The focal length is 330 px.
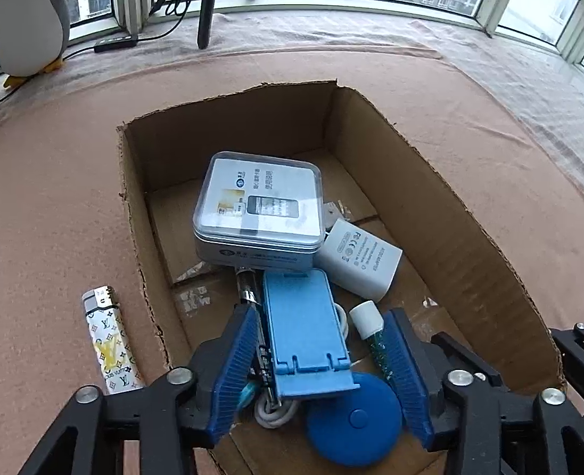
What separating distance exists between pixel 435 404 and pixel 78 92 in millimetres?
426

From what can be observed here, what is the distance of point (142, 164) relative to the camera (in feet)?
0.672

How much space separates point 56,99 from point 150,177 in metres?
0.232

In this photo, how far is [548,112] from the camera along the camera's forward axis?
446mm

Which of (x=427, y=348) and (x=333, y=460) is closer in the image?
(x=427, y=348)

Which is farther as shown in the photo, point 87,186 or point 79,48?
point 79,48

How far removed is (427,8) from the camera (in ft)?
2.057

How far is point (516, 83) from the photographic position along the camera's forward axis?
0.490 metres

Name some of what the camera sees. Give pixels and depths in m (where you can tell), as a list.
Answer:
- round blue tape measure (353, 421): 0.140 m
- blue phone stand (303, 326): 0.159 m
- white adapter (359, 257): 0.190 m
- patterned lighter (108, 342): 0.159 m
- clear-lidded grey case (258, 209)
- cardboard box (452, 203): 0.180 m

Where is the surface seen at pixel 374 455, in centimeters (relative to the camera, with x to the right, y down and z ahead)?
(3.8, 10.8, 13.2)

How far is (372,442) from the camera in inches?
5.34

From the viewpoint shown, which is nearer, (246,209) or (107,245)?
(246,209)

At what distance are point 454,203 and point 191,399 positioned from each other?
17.4cm

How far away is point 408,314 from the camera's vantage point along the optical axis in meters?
0.197

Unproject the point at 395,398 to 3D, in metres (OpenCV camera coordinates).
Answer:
(0.052, 0.084, 0.150)

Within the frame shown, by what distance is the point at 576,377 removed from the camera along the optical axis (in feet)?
0.384

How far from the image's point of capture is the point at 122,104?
29.0 centimetres

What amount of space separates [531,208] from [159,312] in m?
0.346
